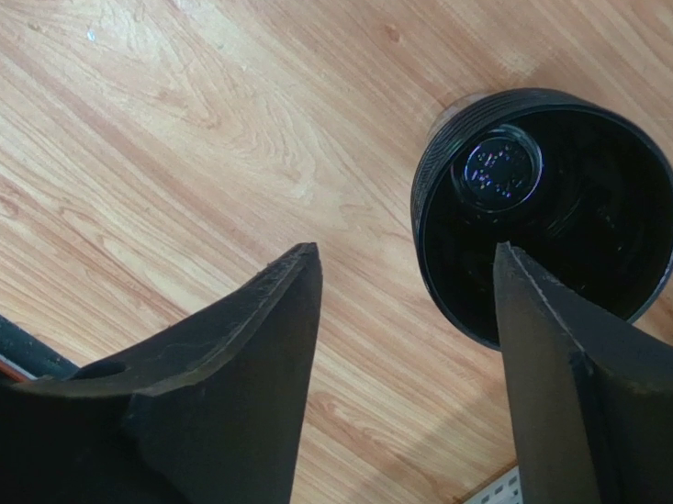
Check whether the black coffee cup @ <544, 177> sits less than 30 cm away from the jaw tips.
yes
